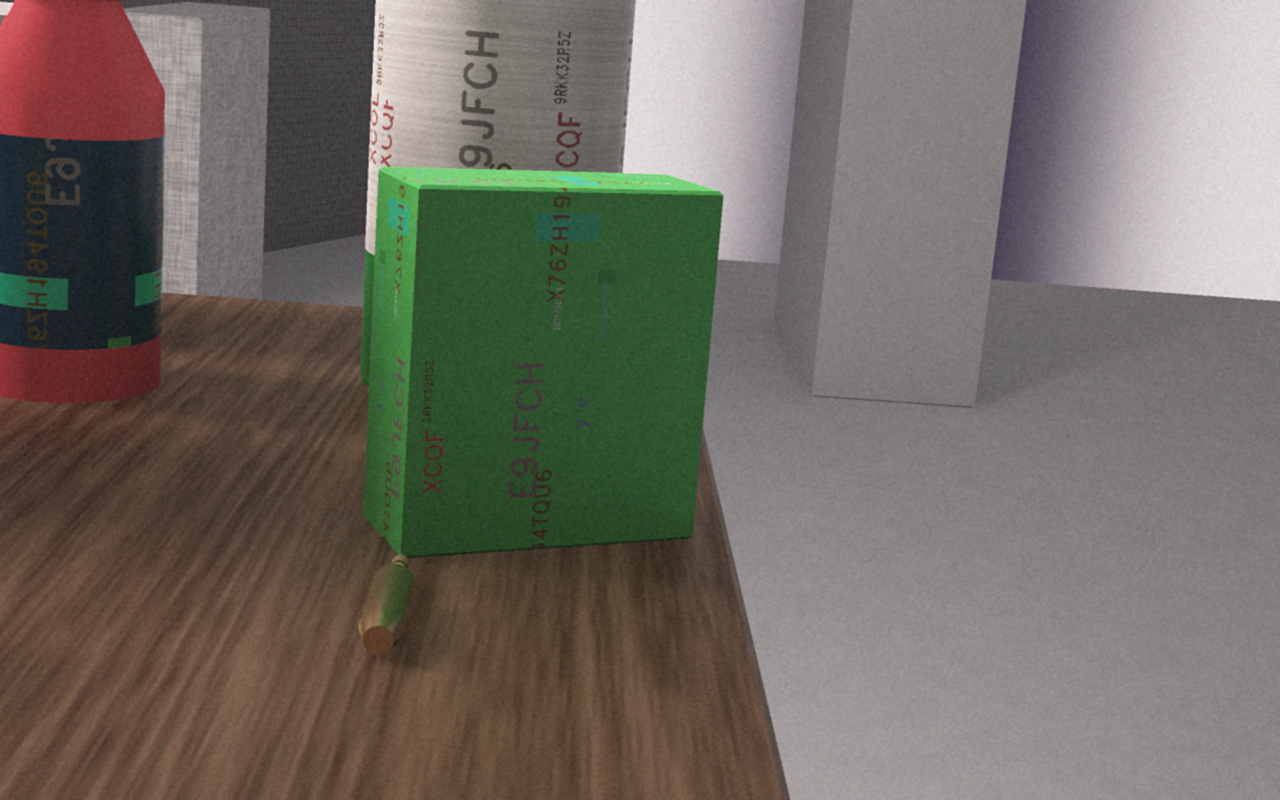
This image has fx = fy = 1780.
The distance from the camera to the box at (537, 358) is 387 millimeters.
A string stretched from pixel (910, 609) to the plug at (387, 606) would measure 1966 millimeters.
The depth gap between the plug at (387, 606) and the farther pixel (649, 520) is 75 millimeters.
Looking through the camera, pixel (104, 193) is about 479 millimeters away.
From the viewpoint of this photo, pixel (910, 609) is 2248 millimeters away.
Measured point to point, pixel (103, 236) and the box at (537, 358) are 159 millimeters apart.
